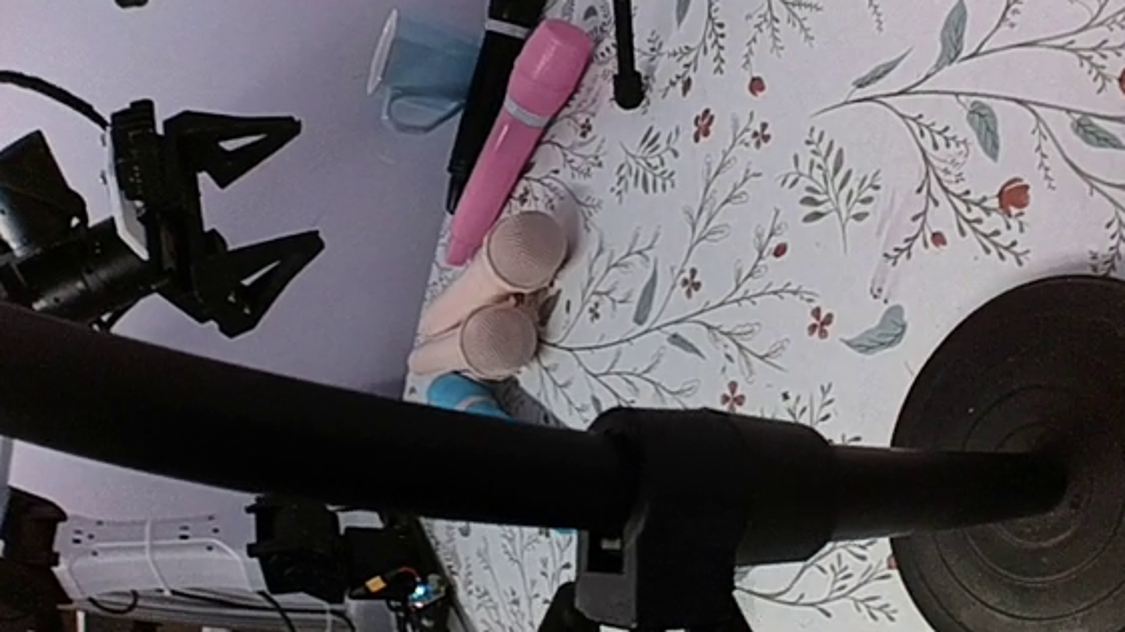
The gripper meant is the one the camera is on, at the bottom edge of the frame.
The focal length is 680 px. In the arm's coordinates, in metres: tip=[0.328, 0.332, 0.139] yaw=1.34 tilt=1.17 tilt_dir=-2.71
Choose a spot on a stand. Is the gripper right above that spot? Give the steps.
Stand: pixel (1077, 442)
Spot straight below the gripper: (1002, 537)
Offset right in the picture ≈ 0.026 m
Offset up in the picture ≈ 0.022 m
Picture right, in the arm's axes = (cos(yaw), sin(yaw)) = (cos(1.34), sin(1.34)) = (0.229, 0.973)
Picture up, in the arm's axes = (-sin(yaw), cos(yaw)) = (-0.973, 0.229)
Move = offset right × picture right + offset up × picture up = 0.026 × (0.229, 0.973) + 0.022 × (-0.973, 0.229) = (-0.015, 0.030) m
New position = tip + move = (0.328, 0.332) + (-0.015, 0.030) = (0.313, 0.362) m
Length of the move = √((-0.015)² + 0.030²) = 0.034 m
Lined up (within 0.02 m)? 0.034 ≥ 0.02, so no
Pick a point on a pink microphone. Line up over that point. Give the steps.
Pink microphone: pixel (550, 63)
Spot straight below the gripper: (1002, 537)
Offset right in the picture ≈ -0.236 m
Offset up in the picture ≈ 0.294 m
Picture right, in the arm's axes = (cos(yaw), sin(yaw)) = (cos(1.34), sin(1.34)) = (0.229, 0.973)
Picture up, in the arm's axes = (-sin(yaw), cos(yaw)) = (-0.973, 0.229)
Move = offset right × picture right + offset up × picture up = -0.236 × (0.229, 0.973) + 0.294 × (-0.973, 0.229) = (-0.340, -0.162) m
New position = tip + move = (0.328, 0.332) + (-0.340, -0.162) = (-0.012, 0.170) m
Length of the move = √((-0.340)² + (-0.162)²) = 0.377 m
Already lined up (within 0.02 m)? 0.377 ≥ 0.02, so no
